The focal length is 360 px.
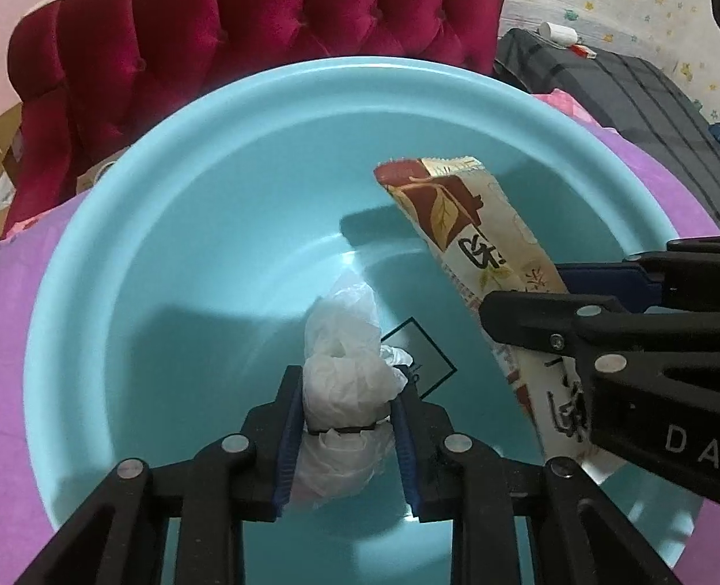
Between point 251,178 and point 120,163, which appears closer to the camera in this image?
point 120,163

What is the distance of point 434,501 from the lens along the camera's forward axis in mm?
67

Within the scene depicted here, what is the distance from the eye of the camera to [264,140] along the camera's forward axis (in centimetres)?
15.7

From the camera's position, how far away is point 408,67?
157 mm

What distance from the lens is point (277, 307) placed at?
187mm

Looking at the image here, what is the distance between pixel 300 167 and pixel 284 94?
1.56 inches

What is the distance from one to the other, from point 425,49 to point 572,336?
0.896 metres

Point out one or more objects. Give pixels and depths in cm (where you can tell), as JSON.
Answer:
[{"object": "label", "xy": [425, 359], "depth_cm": 18.3}, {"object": "packet", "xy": [455, 215], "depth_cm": 13.1}, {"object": "red tufted headboard", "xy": [265, 14], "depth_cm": 56.1}, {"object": "dark plaid bag", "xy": [639, 106]}, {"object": "wide turquoise basin", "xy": [178, 209], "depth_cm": 13.8}]

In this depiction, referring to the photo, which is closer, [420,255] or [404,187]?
[404,187]

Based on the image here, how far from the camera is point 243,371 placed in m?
0.172

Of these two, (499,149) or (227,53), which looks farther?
(227,53)

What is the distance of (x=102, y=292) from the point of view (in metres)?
0.108

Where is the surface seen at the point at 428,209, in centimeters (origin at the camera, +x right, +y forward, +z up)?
(2.7, 13.6, 3.3)

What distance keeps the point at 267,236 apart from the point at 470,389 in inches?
5.30

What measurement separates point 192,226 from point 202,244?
10 mm

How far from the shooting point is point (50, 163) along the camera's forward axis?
1.641ft

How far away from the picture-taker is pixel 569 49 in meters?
0.833

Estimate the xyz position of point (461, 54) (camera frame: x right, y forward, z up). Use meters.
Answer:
(0.274, 0.755, 0.623)
